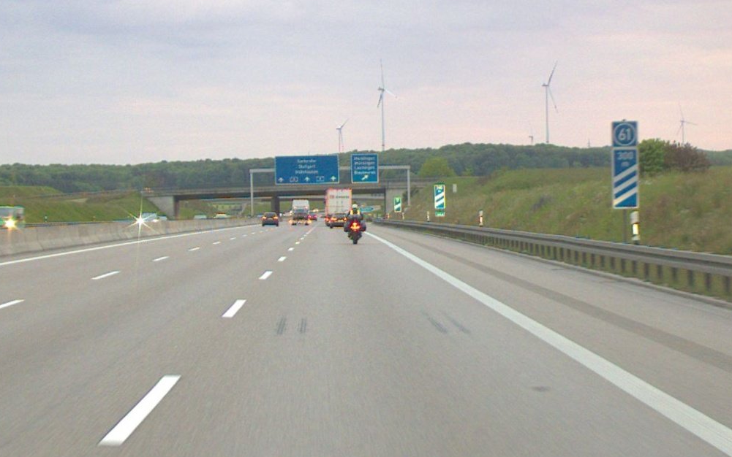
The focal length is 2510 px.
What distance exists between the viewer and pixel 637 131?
62.3 m

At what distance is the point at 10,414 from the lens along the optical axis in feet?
57.4

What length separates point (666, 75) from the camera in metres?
62.2

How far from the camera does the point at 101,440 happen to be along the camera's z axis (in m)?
15.5

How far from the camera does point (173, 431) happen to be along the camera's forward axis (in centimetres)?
1626

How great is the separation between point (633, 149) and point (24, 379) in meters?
42.0

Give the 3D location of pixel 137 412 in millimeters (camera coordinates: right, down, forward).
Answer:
(-1611, 1287, 17604)

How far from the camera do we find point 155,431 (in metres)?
16.3

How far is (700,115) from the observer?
204 feet

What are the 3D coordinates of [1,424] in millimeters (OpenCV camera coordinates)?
(-2453, 1312, 16819)

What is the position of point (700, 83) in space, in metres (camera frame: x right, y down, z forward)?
(8.28, -3.57, 62.08)

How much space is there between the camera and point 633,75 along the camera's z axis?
62.1 metres

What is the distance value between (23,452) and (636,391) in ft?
20.8

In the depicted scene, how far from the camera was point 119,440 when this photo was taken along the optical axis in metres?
15.6

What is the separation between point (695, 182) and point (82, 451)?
201 feet

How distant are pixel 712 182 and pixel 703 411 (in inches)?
2137
